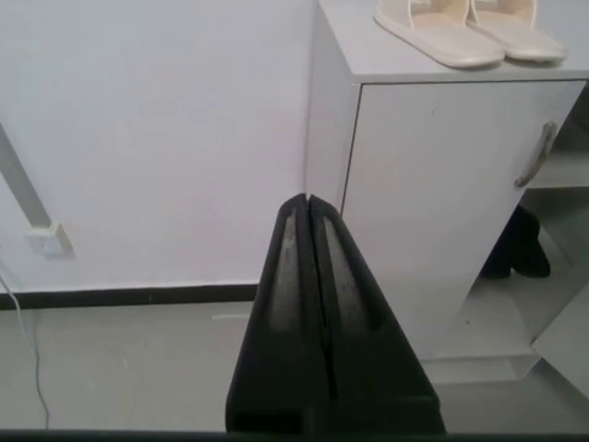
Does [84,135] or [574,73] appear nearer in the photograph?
[574,73]

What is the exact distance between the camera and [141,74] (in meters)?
0.562

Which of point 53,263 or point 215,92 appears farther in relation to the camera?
point 53,263

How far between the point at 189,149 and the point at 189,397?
0.493 metres

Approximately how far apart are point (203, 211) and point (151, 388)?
0.381 metres

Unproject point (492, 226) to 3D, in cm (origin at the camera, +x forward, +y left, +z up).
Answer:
(49.8, -24.1, -0.7)

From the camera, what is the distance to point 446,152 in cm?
40.6

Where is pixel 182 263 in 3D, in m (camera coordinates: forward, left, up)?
(0.836, 0.240, -0.090)

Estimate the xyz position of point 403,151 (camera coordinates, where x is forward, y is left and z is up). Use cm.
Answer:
(39.6, -10.5, 6.8)

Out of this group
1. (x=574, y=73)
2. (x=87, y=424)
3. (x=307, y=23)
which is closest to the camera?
(x=574, y=73)

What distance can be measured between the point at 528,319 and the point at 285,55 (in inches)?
26.53

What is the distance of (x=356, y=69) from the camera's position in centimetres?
33.8

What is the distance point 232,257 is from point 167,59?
1.370 ft

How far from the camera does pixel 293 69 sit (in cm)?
57.9

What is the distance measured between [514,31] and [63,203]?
0.713 m

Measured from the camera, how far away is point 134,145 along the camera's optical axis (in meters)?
0.636

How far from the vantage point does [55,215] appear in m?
0.713

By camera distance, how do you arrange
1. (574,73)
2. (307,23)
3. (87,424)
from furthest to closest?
(87,424), (307,23), (574,73)

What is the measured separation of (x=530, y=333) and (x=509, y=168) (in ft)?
1.629

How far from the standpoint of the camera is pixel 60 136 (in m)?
0.611

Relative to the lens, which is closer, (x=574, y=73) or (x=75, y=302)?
(x=574, y=73)

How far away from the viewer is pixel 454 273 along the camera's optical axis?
55.7 cm

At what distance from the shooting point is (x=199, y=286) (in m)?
0.882
